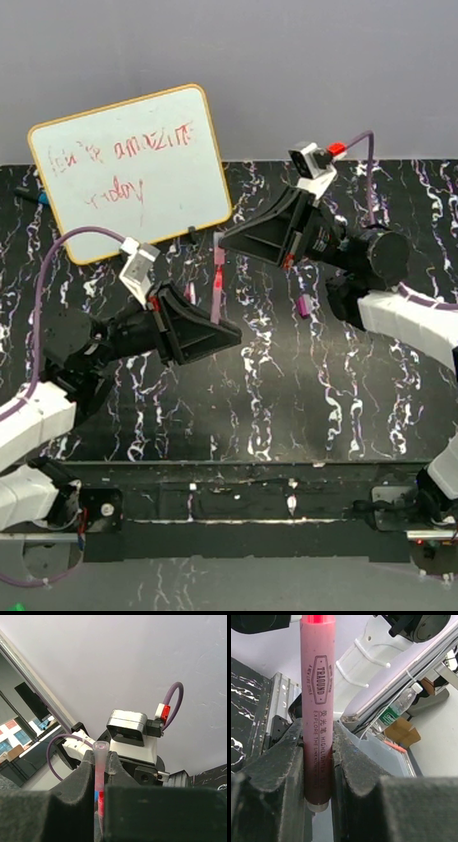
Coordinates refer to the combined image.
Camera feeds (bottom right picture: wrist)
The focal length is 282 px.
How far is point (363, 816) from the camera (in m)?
0.049
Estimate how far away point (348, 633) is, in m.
0.757
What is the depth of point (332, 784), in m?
0.114
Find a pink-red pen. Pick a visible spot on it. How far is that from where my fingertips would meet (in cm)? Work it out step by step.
Where the fingertips would meet: pixel (317, 724), depth ~ 14.9 cm
Pink-red pen: pixel (318, 682), depth ~ 9.7 cm
Ahead = object depth - fingertip depth = 9.7 - 14.9 = -5.2 cm
Right of the fingertips ~ 0.1 cm
Down from the fingertips ~ -2.1 cm
Straight-line distance = sqrt(ahead**2 + right**2 + down**2) = sqrt((-5.2)**2 + 0.1**2 + (-2.1)**2) = 5.6 cm
